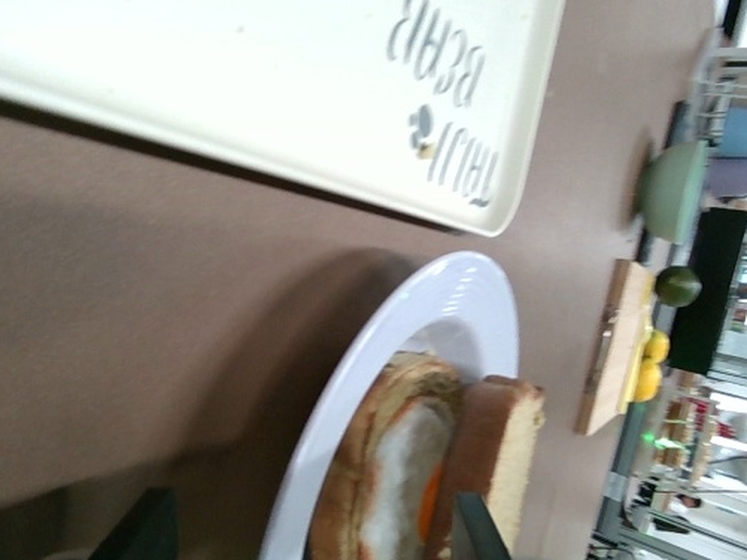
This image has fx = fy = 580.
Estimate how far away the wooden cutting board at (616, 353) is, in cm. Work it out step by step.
Physical span ~ 23.6 cm
Edges: (600, 428), (636, 264)
Span in the image = sqrt((636 - 600)**2 + (428 - 264)**2) = 168 px
Distance from the camera = focal length * physical span / span in the image = 580 * 23.6 / 168 = 81.5 cm
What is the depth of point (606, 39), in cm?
45.9
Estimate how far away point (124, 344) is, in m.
0.152
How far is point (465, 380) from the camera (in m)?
0.299
